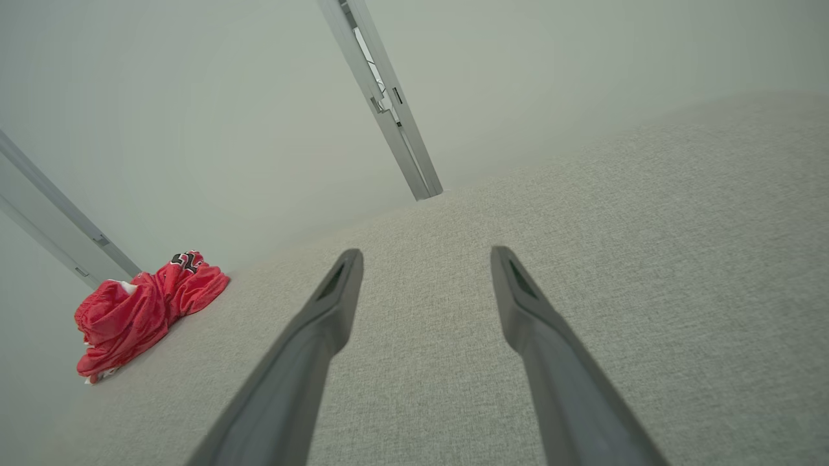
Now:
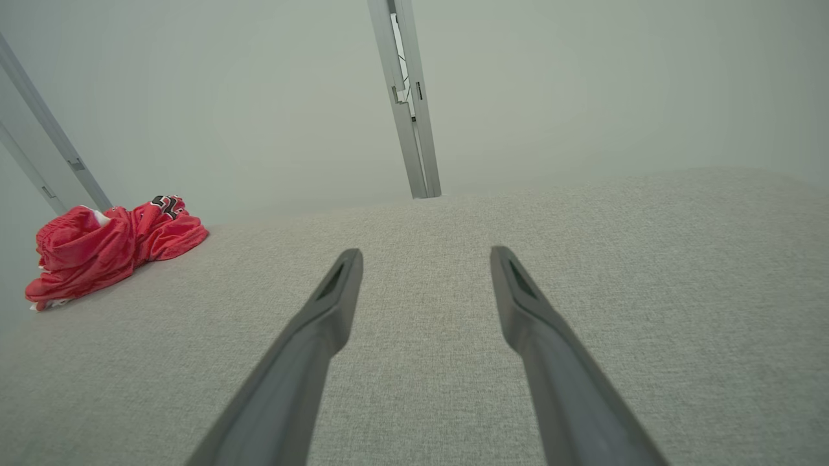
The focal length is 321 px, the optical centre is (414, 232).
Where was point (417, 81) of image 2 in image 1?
[393, 87]
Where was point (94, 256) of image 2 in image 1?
[130, 323]
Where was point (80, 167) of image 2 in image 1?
[105, 242]
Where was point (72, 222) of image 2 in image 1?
[103, 297]
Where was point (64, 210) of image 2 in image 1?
[97, 286]
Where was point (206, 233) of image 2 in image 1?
[227, 279]
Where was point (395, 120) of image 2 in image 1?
[381, 129]
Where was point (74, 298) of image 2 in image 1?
[120, 366]
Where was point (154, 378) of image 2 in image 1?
[200, 427]
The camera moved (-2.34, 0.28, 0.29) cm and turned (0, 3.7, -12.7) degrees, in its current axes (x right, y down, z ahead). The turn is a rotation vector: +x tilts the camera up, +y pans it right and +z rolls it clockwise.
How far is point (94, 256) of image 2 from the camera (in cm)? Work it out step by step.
Same point in image 1: (130, 323)
Lens distortion: too large to triangulate
Estimated depth ≈ 40.5 cm
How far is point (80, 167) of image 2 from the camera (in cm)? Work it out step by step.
Same point in image 1: (105, 242)
Lens distortion: too large to triangulate
Estimated depth ≈ 90.8 cm
